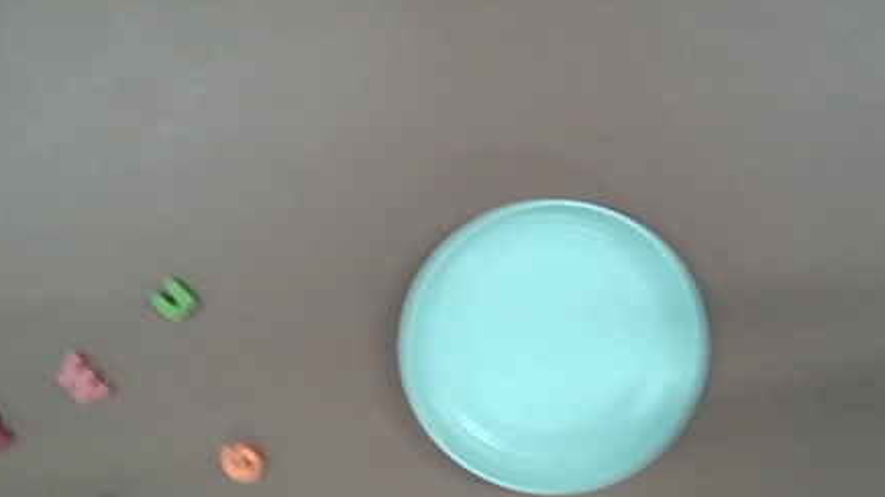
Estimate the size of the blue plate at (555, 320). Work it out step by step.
Actual span ≈ 20.2 cm
Opposite edges: (400, 347), (708, 347)
Apparent span = 708 − 400 = 308 px
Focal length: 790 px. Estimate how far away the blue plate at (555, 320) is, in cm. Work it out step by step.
Distance = focal length × actual span ÷ apparent span = 790 × 20.2 ÷ 308 = 51.8 cm
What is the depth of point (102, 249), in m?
0.534
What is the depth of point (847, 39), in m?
0.506
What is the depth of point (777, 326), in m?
0.538
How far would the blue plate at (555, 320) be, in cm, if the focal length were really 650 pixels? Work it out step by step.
Distance = focal length × actual span ÷ apparent span = 650 × 20.2 ÷ 308 = 42.6 cm
